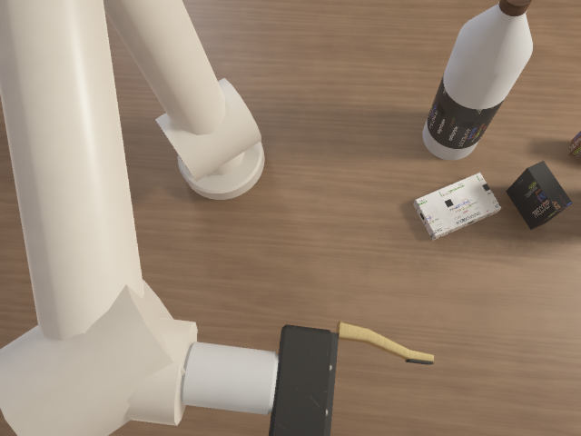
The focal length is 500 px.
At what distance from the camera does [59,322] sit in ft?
1.187

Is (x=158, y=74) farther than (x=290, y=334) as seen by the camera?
Yes

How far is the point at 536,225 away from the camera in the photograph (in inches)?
29.04

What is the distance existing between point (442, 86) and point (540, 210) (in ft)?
0.742

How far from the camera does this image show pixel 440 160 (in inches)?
31.64

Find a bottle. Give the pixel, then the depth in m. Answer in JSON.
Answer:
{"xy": [477, 78], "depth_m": 0.599}

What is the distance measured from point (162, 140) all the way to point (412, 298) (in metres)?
0.486

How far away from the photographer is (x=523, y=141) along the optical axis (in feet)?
2.639

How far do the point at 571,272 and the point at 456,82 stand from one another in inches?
13.35

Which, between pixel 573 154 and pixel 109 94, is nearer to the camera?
pixel 109 94

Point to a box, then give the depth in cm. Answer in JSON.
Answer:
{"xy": [537, 195], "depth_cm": 69.9}

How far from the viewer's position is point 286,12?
0.921 m

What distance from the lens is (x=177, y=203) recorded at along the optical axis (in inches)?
31.94

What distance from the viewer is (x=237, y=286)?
760 millimetres

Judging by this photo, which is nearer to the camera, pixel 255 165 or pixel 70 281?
pixel 70 281

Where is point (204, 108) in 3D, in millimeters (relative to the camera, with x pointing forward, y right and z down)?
(642, -111, -141)

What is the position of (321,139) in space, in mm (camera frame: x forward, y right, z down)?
(831, 52, -131)

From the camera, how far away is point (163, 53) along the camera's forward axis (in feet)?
1.823

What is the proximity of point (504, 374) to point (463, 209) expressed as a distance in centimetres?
24.1
